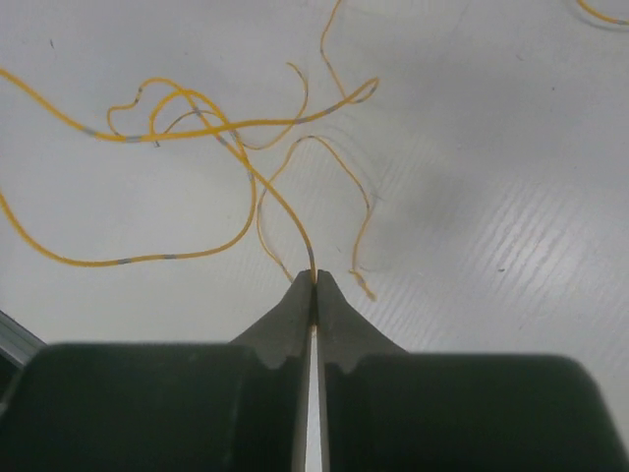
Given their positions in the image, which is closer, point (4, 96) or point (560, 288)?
point (560, 288)

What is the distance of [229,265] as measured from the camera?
29.7cm

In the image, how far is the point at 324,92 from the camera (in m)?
0.255

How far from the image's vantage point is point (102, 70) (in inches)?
12.05

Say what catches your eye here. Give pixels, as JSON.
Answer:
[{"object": "cables", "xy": [247, 122]}]

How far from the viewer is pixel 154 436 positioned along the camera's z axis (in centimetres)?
2.9

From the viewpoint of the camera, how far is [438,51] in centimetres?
23.0

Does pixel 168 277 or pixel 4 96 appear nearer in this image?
pixel 168 277

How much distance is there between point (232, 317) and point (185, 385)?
282 mm

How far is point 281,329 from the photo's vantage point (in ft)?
0.289

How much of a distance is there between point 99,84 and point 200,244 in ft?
0.513

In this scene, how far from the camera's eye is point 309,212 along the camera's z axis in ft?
0.889

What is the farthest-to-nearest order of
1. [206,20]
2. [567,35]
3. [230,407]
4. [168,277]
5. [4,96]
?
[4,96]
[168,277]
[206,20]
[567,35]
[230,407]

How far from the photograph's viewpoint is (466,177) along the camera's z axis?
0.236 metres

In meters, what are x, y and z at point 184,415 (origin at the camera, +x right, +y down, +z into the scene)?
(-0.010, 0.014, 0.030)

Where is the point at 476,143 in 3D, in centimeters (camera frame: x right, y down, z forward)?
(9.8, -5.8, 23.1)

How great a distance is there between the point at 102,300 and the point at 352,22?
0.308 m

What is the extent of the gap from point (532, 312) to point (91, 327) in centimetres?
36.6
